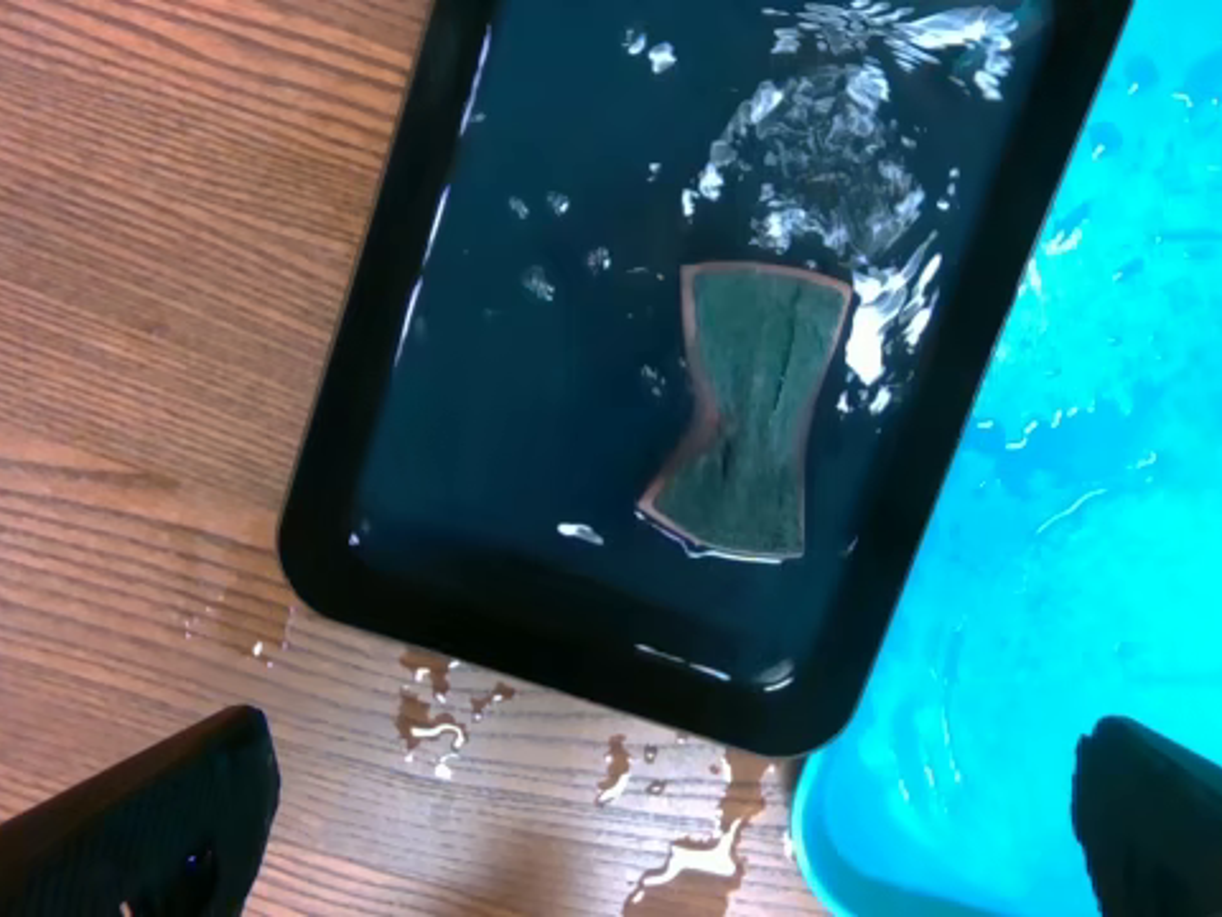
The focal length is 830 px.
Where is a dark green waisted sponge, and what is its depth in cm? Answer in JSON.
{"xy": [762, 309], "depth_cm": 25.4}
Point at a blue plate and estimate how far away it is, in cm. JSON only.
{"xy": [1202, 569], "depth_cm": 29.5}
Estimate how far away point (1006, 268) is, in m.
0.26
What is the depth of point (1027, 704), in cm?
30.1
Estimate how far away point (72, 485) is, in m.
0.28
